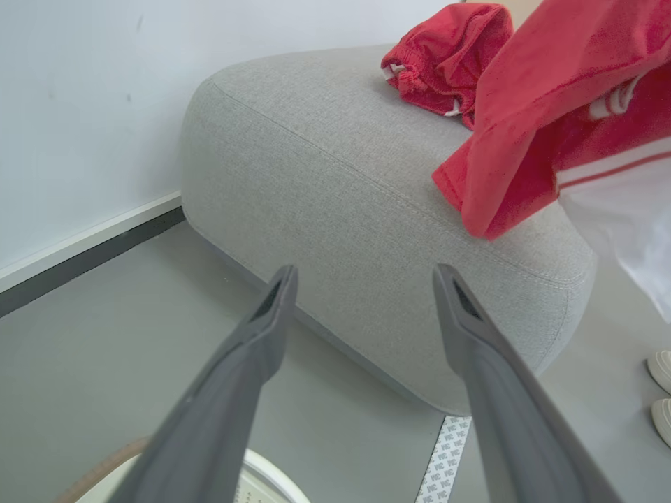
From the look of it, the cushion seen at x=379, y=223 is 34 centimeters from the camera.
From the look of it, the point at x=59, y=252 is 48 centimeters from the camera.
From the look of it, the point at x=72, y=66 is 38 centimeters from the camera.
From the look of it, the point at x=304, y=443 is 44 centimeters from the camera.
From the look of it, the point at x=100, y=477 is 27 centimeters from the camera.
From the look of it, the point at x=159, y=63 is 46 centimeters from the camera.
The distance between the lens and the point at x=446, y=64 is 37 centimeters.
